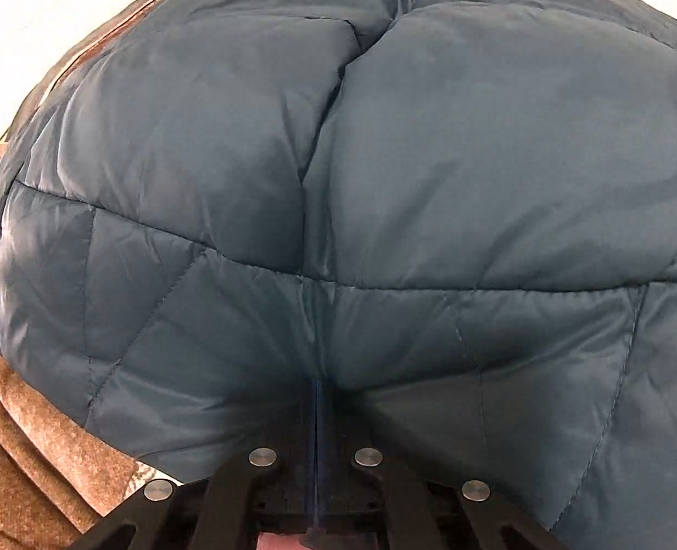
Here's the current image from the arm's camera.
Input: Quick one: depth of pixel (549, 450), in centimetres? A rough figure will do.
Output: That's 7 centimetres.
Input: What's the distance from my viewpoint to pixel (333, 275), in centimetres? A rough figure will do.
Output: Pixel (333, 275) sits about 10 centimetres away.
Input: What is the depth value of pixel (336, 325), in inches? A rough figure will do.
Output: 4 inches or so.
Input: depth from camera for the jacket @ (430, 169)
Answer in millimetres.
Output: 84 millimetres, roughly.
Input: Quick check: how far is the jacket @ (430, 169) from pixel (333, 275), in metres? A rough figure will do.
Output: 0.04 metres or so.
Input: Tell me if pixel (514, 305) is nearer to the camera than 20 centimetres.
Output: yep
